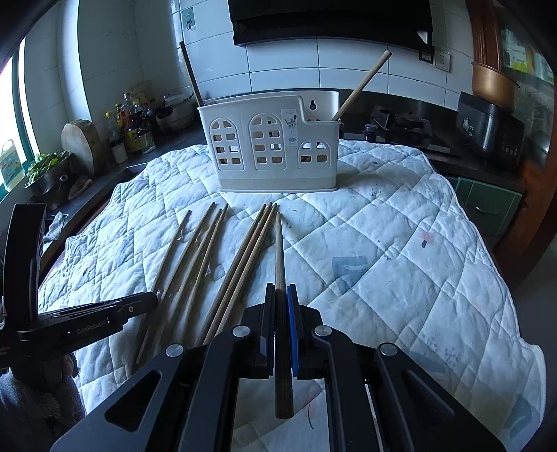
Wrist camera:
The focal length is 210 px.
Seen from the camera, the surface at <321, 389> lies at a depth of 0.125 m.
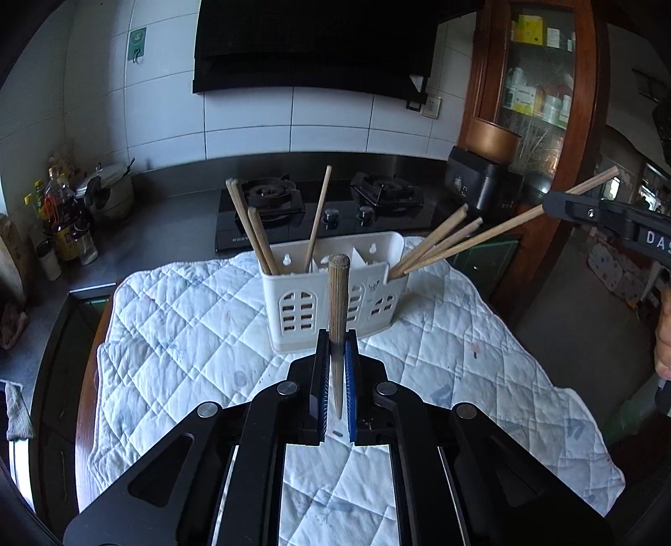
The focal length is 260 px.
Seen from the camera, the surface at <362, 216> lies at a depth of 0.733 m.
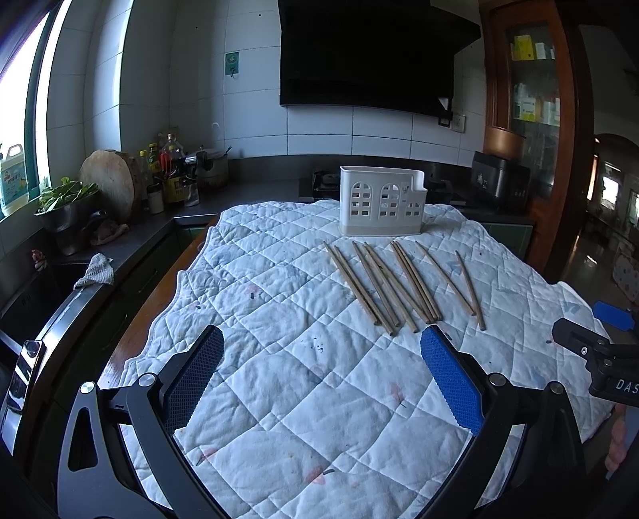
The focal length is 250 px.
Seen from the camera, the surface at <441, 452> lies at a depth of 0.145 m.
